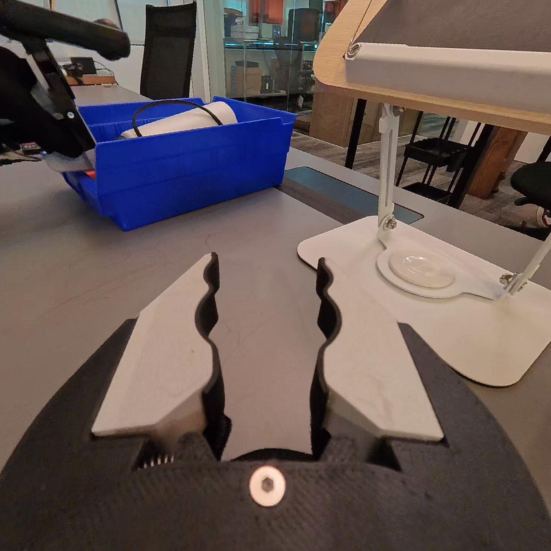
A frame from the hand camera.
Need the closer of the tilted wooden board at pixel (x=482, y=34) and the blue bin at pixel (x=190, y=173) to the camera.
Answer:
The tilted wooden board is in front.
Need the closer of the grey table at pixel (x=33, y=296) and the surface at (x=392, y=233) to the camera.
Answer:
The grey table at pixel (x=33, y=296) is in front.
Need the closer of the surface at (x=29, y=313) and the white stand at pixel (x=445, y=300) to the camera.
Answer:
The surface at (x=29, y=313) is in front.
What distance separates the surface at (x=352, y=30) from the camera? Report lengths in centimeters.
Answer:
About 27.0 cm.
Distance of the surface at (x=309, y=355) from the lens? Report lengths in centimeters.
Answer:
The camera is 21.9 cm from the surface at (x=309, y=355).
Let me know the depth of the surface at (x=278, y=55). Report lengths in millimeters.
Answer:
The depth is 4668 mm.
